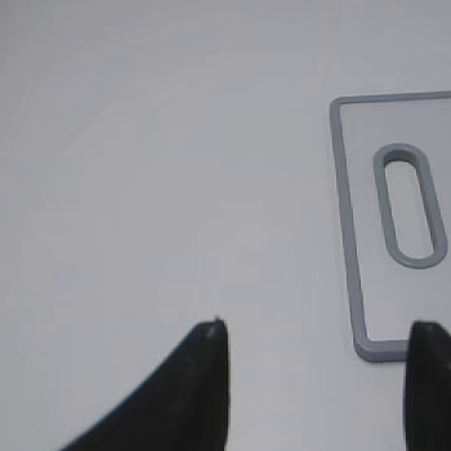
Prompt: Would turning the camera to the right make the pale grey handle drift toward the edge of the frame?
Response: no

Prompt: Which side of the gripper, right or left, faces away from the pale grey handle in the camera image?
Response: left

